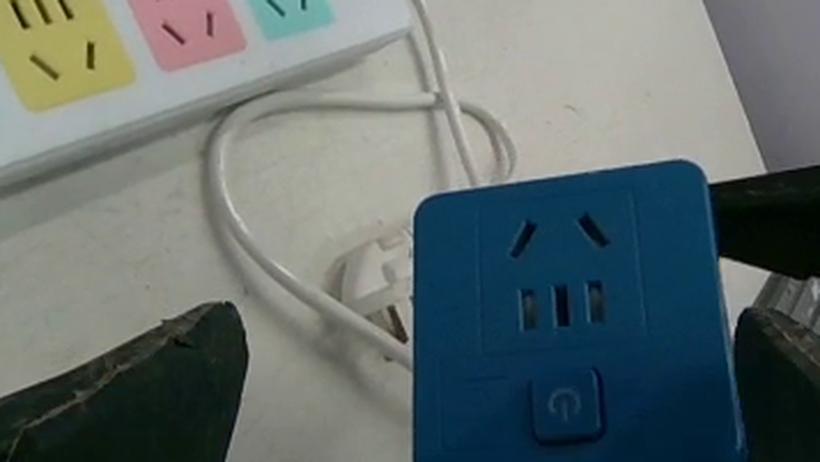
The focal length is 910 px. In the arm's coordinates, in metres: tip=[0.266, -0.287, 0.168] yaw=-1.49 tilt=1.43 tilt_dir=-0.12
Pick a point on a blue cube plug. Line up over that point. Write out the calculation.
Blue cube plug: at (573, 366)
Where the gripper would land: (32, 439)
Error right in the picture ≈ 0.021 m
Error up in the picture ≈ -0.002 m
Picture right, in the arm's axes = (cos(yaw), sin(yaw)) = (cos(-1.49), sin(-1.49)) = (0.081, -0.997)
Picture up, in the arm's axes = (-sin(yaw), cos(yaw)) = (0.997, 0.081)
Move = error right · picture right + error up · picture up = 0.021 · (0.081, -0.997) + (-0.002) · (0.997, 0.081) = (0.000, -0.021) m
Goal = tip + move = (0.266, -0.287) + (0.000, -0.021) = (0.266, -0.308) m
Length of the move = √(0.000² + (-0.021)²) = 0.021 m
Lined up before the move (within 0.02 m)? 0.021 ≥ 0.02, so no
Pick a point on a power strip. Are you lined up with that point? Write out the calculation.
Power strip: at (21, 14)
Where the gripper would land: (32, 439)
Error right in the picture ≈ -0.043 m
Error up in the picture ≈ 0.094 m
Picture right, in the arm's axes = (cos(yaw), sin(yaw)) = (cos(-1.49), sin(-1.49)) = (0.081, -0.997)
Picture up, in the arm's axes = (-sin(yaw), cos(yaw)) = (0.997, 0.081)
Move = error right · picture right + error up · picture up = -0.043 · (0.081, -0.997) + 0.094 · (0.997, 0.081) = (0.090, 0.050) m
Goal = tip + move = (0.266, -0.287) + (0.090, 0.050) = (0.356, -0.237) m
Length of the move = √(0.090² + 0.050²) = 0.103 m
Lined up (within 0.02 m)? 0.103 ≥ 0.02, so no
